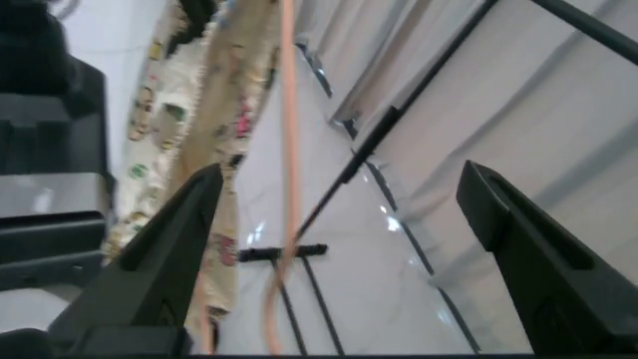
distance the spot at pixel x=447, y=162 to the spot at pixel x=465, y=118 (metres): 0.2
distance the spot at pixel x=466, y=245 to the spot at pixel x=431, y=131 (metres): 0.6
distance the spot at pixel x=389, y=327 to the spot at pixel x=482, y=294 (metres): 0.5
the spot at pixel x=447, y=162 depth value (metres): 1.7
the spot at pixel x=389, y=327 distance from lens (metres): 1.3
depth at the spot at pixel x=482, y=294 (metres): 1.5
